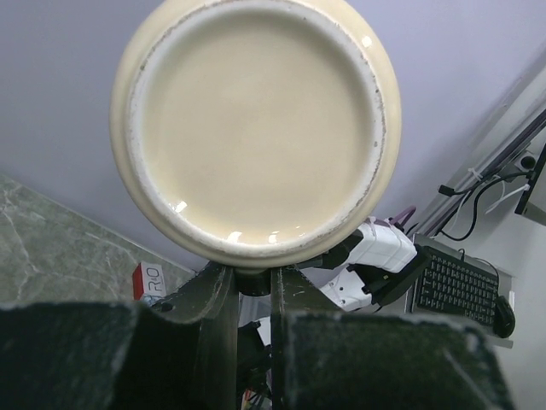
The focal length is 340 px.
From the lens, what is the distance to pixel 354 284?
0.56 meters

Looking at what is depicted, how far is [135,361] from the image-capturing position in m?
0.04

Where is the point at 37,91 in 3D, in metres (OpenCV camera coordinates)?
(-0.484, -0.239, 0.684)

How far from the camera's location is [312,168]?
0.09m

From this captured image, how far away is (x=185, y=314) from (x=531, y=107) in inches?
32.61

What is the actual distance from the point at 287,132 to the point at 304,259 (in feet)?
0.13

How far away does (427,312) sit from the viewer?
0.67 meters

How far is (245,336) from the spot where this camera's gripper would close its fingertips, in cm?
44.9

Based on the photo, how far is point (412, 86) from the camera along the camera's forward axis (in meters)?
0.68

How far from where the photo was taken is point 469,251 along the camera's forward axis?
0.89m

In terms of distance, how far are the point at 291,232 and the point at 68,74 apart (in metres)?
0.76

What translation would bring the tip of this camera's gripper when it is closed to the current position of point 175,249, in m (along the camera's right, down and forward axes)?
(-0.238, 0.090, 0.692)

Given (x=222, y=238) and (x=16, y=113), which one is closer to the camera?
(x=222, y=238)

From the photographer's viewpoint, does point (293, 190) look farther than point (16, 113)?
No

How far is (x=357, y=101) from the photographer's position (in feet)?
0.28

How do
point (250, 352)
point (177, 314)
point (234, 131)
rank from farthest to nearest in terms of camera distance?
point (250, 352), point (234, 131), point (177, 314)

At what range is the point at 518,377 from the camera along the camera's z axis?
102.7 centimetres

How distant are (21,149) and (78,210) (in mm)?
177

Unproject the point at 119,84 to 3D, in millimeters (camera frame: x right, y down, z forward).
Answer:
(-40, -32, 86)

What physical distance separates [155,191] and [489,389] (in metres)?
0.09

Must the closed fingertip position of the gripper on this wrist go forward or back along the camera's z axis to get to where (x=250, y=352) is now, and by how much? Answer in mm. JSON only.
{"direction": "forward", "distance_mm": 385}

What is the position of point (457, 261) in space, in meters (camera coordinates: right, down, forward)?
(0.430, 0.126, 0.766)

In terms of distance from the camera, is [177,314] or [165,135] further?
[165,135]

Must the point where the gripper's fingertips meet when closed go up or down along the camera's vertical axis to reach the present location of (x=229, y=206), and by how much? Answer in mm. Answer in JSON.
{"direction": "up", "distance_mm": 18}

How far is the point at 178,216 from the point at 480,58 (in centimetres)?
77.8

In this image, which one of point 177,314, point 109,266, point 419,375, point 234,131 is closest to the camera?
point 419,375

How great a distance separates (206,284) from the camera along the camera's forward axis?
0.09 meters
